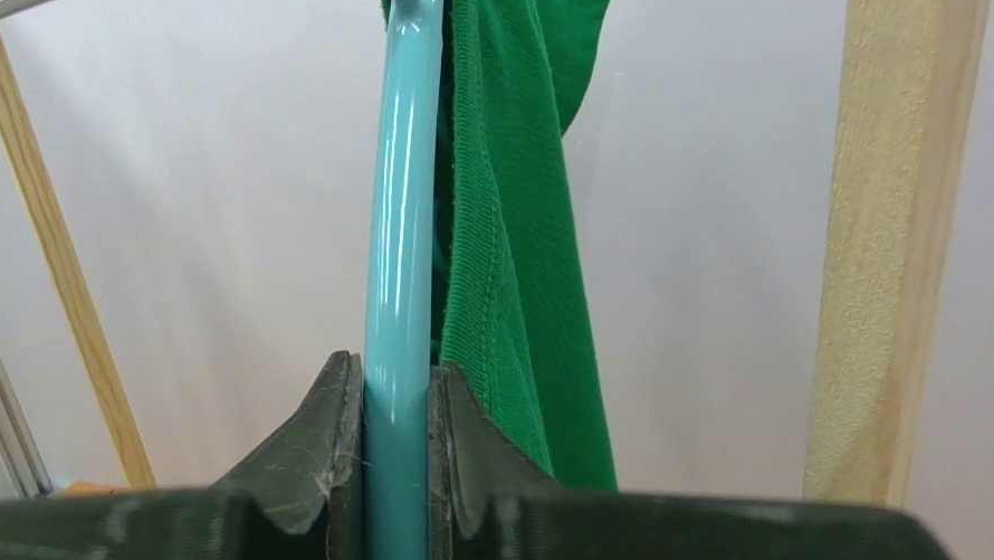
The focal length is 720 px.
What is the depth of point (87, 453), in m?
0.928
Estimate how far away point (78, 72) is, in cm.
68.2
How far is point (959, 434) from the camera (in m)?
0.540
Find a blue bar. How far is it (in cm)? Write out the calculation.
Pixel: (403, 152)
Opposite edges: (366, 301), (431, 302)
Span in the image = √((431 - 366)² + (302 - 301)²) = 65 px
Actual span ≈ 1.1 cm
Distance = focal length × actual span / span in the image = 720 × 1.1 / 65 = 12.2 cm
